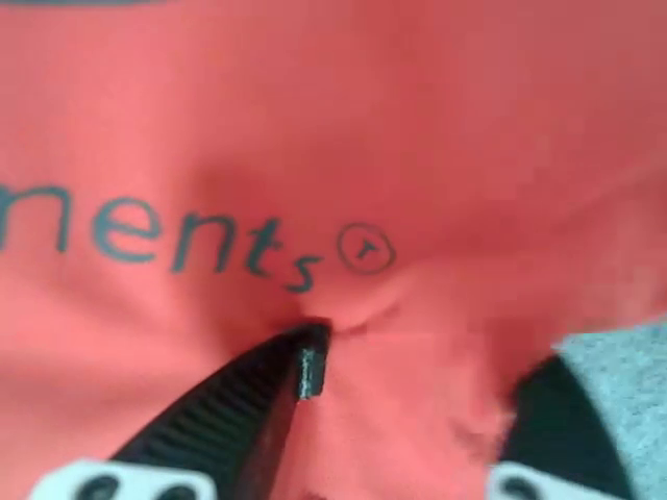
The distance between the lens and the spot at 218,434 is 0.088 meters.
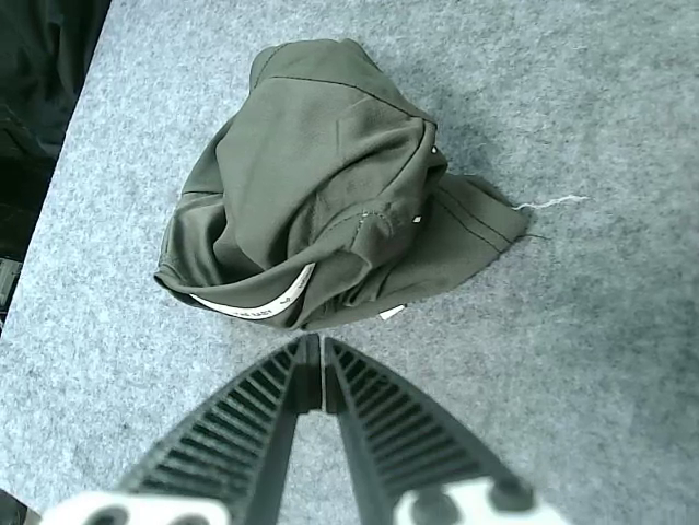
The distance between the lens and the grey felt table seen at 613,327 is 0.210 meters.
